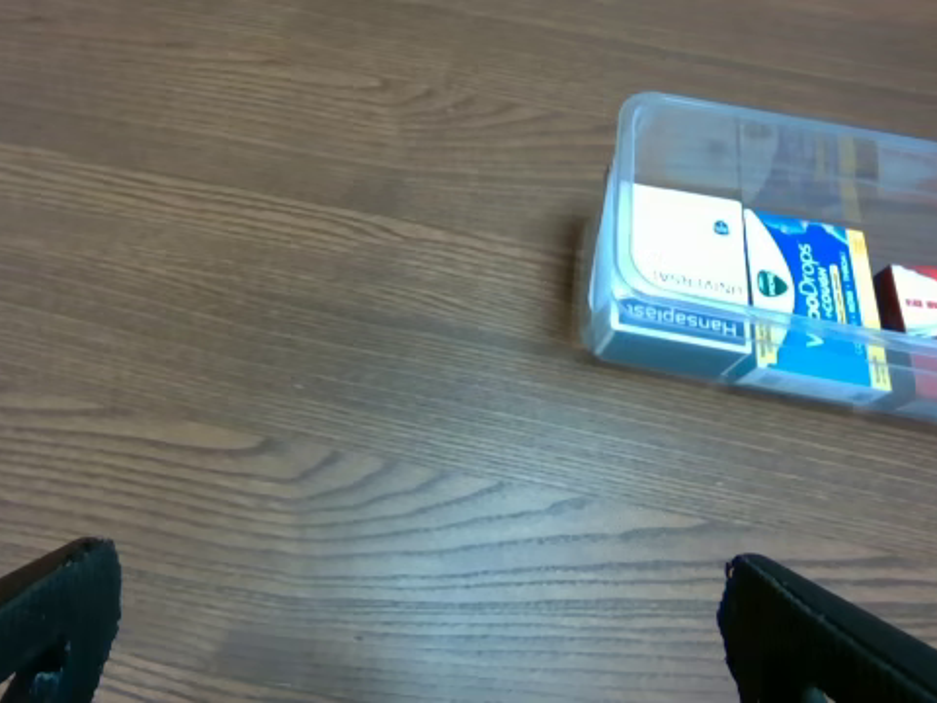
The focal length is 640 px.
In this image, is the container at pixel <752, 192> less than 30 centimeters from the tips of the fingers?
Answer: no
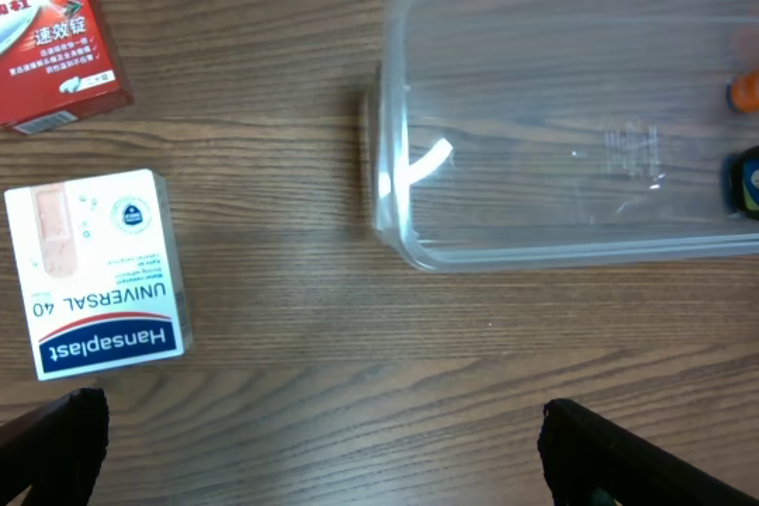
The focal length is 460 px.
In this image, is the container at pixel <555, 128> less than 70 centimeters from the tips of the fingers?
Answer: yes
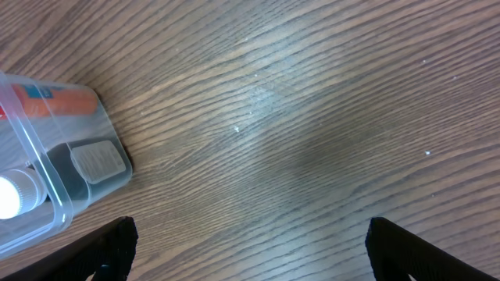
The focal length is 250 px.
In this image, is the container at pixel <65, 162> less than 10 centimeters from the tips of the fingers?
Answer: no
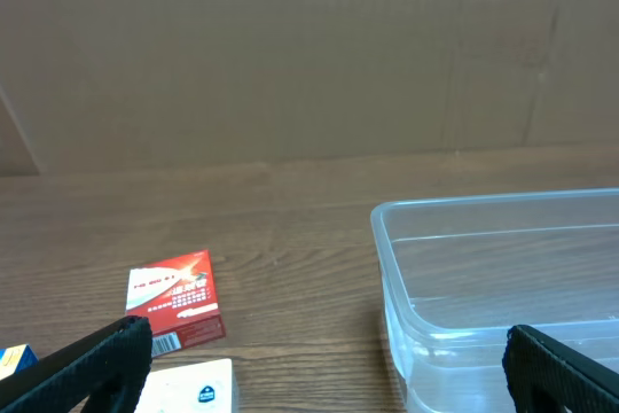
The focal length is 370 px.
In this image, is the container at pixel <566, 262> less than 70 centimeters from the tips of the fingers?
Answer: yes
